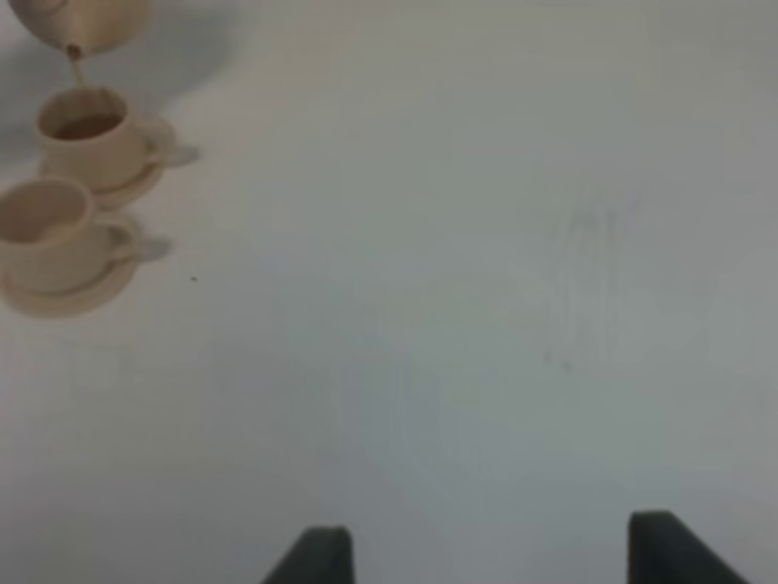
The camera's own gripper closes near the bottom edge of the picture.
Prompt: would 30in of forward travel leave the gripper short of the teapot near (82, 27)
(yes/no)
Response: no

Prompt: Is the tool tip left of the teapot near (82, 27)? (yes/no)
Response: no

